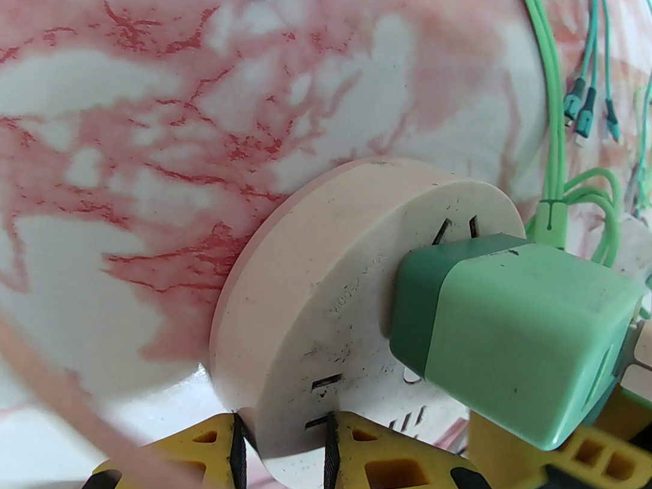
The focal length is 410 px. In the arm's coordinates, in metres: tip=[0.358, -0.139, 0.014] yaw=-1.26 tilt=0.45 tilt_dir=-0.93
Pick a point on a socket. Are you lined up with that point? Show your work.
Socket: at (299, 305)
Going straight down, the gripper lands at: (260, 416)
Error right in the image ≈ 0.004 m
Error up in the image ≈ 0.036 m
Image right, in the arm's axes = (cos(yaw), sin(yaw)) = (cos(-1.26), sin(-1.26)) = (0.306, -0.952)
Image up, in the arm's axes = (-sin(yaw), cos(yaw)) = (0.952, 0.306)
Move = error right · image right + error up · image up = 0.004 · (0.306, -0.952) + 0.036 · (0.952, 0.306) = (0.035, 0.007) m
Goal = tip + move = (0.358, -0.139) + (0.035, 0.007) = (0.393, -0.132) m
Length of the move = √(0.035² + 0.007²) = 0.036 m
Lined up (within 0.02 m)? 0.036 ≥ 0.02, so no
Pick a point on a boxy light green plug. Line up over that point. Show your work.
Boxy light green plug: at (520, 329)
Going straight down, the gripper lands at: (260, 416)
Error right in the image ≈ 0.030 m
Error up in the image ≈ 0.039 m
Image right, in the arm's axes = (cos(yaw), sin(yaw)) = (cos(-1.26), sin(-1.26)) = (0.306, -0.952)
Image up, in the arm's axes = (-sin(yaw), cos(yaw)) = (0.952, 0.306)
Move = error right · image right + error up · image up = 0.030 · (0.306, -0.952) + 0.039 · (0.952, 0.306) = (0.046, -0.017) m
Goal = tip + move = (0.358, -0.139) + (0.046, -0.017) = (0.404, -0.156) m
Length of the move = √(0.046² + (-0.017)²) = 0.049 m
Lined up already (within 0.02 m)? 0.049 ≥ 0.02, so no
